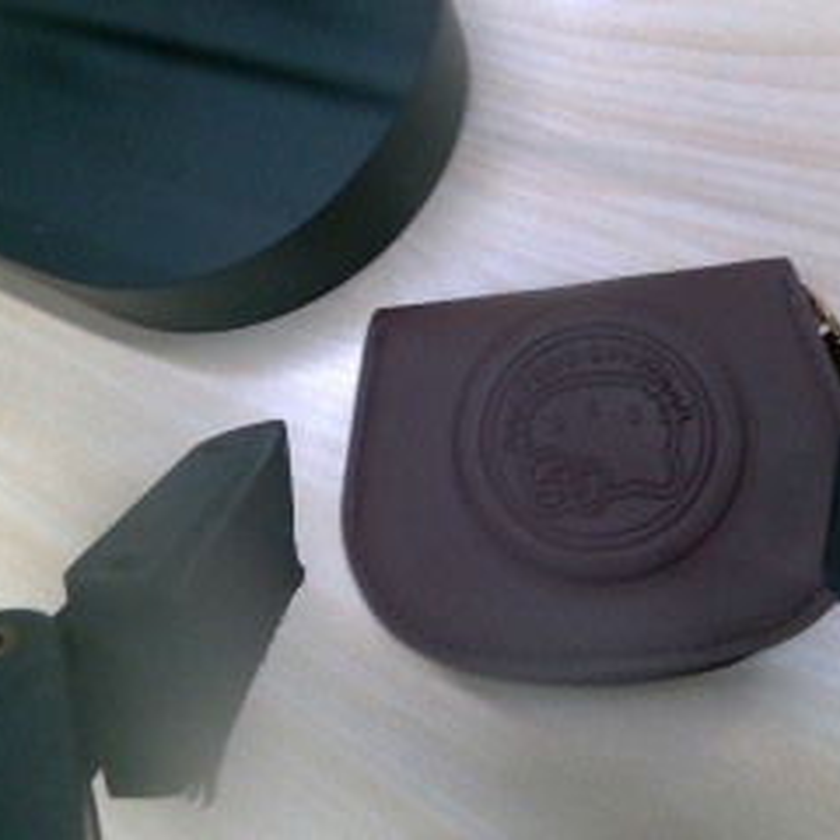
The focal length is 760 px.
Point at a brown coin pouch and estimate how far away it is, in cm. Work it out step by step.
Position in the image: (600, 425)
Endpoints: (588, 283), (638, 676)
Apparent size = sqrt((638 - 588)^2 + (676 - 283)^2) = 396 px
Actual size ≈ 8.4 cm
Distance from the camera = focal length * actual size / apparent size = 760 * 8.4 / 396 = 16.1 cm
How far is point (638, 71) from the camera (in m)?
0.217
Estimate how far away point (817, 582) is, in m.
0.143
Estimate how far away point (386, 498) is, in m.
0.165
